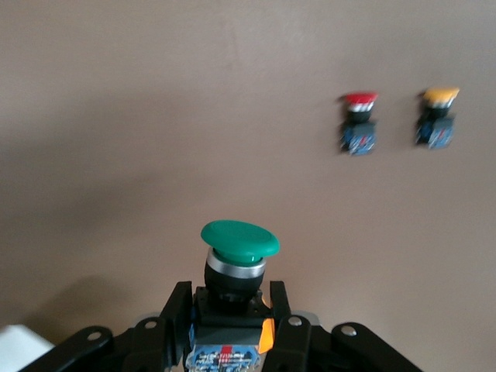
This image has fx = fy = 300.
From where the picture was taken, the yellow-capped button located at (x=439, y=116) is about 16 inches away.
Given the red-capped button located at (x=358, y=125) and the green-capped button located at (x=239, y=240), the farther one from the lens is the red-capped button.
